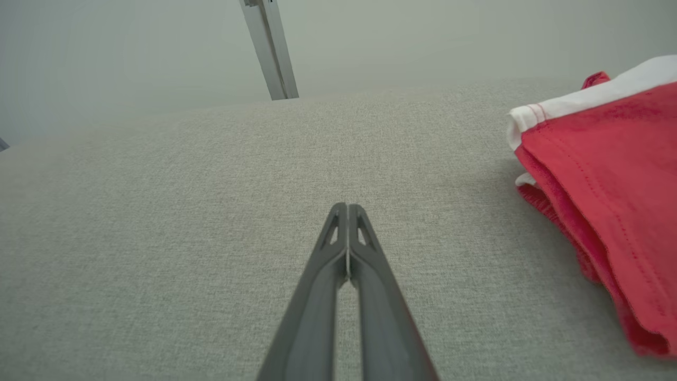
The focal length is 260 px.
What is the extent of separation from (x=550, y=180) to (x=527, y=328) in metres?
0.077

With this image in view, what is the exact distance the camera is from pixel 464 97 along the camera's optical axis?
1.057 feet

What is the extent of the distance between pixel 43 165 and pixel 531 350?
0.553 m

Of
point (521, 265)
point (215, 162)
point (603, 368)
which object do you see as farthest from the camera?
point (215, 162)

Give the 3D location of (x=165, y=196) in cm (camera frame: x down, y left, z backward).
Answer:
(0.7, 15.9, -23.9)

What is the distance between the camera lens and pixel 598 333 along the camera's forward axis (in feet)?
0.409

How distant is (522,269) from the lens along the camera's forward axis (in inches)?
6.01

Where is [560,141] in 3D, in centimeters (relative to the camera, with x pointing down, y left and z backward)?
(-2.5, -12.0, -13.7)

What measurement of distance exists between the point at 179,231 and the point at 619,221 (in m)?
0.266

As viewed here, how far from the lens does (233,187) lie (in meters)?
0.234

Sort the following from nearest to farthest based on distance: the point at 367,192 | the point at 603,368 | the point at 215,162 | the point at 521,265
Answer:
the point at 603,368
the point at 521,265
the point at 367,192
the point at 215,162

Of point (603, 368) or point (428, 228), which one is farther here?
point (428, 228)

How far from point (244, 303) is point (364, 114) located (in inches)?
9.32

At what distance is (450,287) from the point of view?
15.1 centimetres

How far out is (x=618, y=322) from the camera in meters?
0.126

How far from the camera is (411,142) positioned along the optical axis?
0.254m

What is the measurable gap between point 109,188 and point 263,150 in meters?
0.164

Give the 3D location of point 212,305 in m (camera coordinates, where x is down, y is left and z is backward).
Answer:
(0.073, 0.077, -0.160)

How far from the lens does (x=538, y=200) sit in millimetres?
176

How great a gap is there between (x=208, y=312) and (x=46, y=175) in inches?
13.51

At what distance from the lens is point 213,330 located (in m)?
0.150

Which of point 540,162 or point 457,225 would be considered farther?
point 457,225
